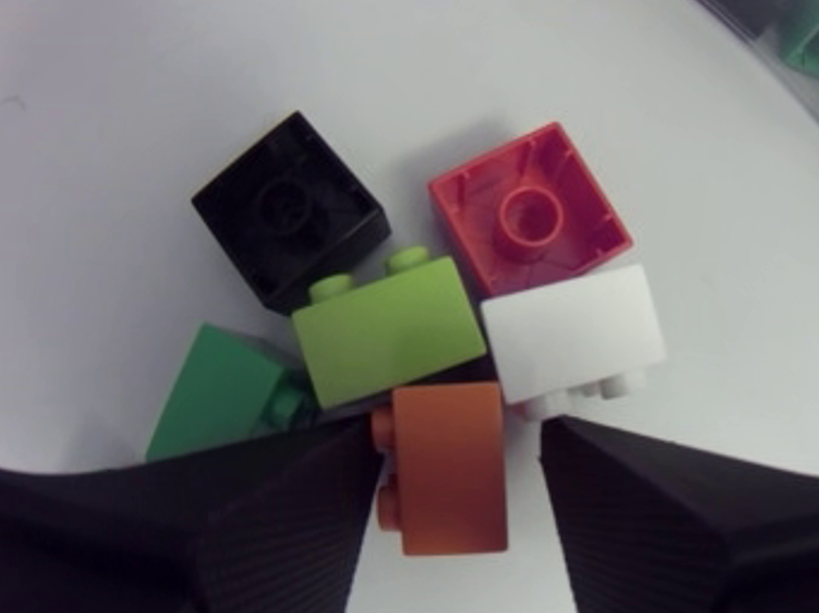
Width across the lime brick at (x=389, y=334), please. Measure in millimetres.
Around 20 millimetres
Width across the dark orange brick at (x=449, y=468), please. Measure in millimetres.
Around 25 millimetres
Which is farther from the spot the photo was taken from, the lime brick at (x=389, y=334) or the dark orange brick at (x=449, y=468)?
The dark orange brick
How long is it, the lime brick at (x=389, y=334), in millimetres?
Around 31 millimetres
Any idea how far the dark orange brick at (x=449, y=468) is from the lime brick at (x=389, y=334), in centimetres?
Around 3.9 centimetres
